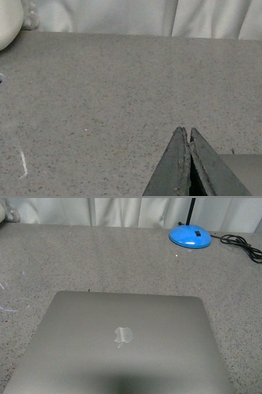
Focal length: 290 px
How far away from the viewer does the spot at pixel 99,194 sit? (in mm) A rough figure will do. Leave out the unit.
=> 317
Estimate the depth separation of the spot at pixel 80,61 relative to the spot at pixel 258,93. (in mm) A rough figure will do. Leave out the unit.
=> 78
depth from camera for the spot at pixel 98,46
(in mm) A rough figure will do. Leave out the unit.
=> 603
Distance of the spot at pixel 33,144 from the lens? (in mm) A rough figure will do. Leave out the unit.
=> 379
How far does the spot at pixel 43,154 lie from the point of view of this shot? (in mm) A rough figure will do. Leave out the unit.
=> 364
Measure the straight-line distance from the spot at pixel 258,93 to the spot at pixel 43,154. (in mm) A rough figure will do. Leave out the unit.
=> 354
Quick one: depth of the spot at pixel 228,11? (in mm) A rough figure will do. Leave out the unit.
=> 623
